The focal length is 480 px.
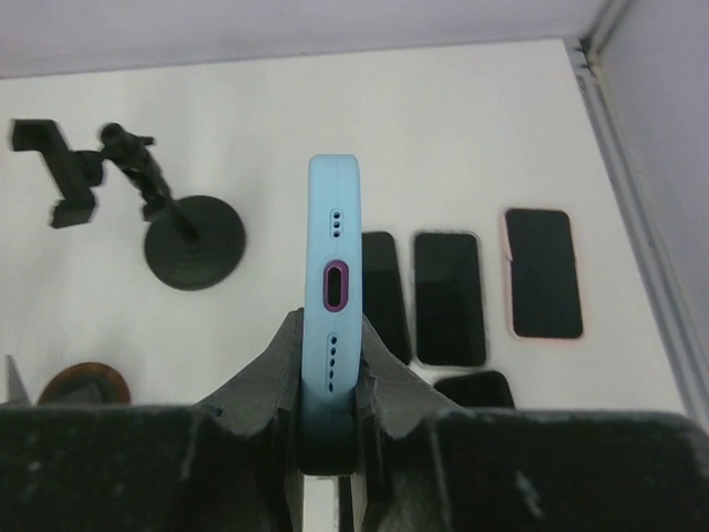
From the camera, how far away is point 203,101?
603mm

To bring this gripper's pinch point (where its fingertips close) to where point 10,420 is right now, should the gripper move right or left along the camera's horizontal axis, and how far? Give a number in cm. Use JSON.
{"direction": "left", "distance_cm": 1.7}

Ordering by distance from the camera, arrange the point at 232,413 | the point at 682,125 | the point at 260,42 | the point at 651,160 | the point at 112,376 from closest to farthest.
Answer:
1. the point at 232,413
2. the point at 112,376
3. the point at 682,125
4. the point at 651,160
5. the point at 260,42

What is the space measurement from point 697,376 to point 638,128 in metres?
0.303

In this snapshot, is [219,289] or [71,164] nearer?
[71,164]

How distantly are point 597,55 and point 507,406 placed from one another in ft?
1.651

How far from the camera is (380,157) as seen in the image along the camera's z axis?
0.572 m

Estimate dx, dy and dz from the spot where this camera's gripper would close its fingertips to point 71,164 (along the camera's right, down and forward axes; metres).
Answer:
(-0.176, -0.083, 0.153)

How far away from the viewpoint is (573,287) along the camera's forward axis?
0.504 meters

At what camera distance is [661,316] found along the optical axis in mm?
515

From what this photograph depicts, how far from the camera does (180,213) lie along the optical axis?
0.450 meters

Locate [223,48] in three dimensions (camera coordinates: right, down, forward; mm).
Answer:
(-175, -290, 628)

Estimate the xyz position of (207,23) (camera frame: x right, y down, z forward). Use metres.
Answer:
(-0.186, -0.305, 0.594)

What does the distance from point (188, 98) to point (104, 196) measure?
0.547 ft

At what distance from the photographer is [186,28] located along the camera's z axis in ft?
1.961

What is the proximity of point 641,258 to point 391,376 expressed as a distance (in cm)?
54.4

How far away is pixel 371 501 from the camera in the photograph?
2.51 inches

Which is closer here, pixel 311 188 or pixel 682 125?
pixel 311 188

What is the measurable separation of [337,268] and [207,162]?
0.512 meters

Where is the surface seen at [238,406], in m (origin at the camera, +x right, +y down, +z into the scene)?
(-0.019, 0.023, 0.076)

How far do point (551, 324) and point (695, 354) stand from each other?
0.169 m

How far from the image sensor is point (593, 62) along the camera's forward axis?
0.662m

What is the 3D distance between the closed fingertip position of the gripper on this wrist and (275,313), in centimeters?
35.9

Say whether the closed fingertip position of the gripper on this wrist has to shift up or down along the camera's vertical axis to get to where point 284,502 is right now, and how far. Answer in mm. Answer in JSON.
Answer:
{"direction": "down", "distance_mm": 16}

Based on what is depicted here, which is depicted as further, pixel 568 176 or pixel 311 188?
pixel 568 176

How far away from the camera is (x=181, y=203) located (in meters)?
0.531

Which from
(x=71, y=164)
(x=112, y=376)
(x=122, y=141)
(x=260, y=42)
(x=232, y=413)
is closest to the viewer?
(x=232, y=413)
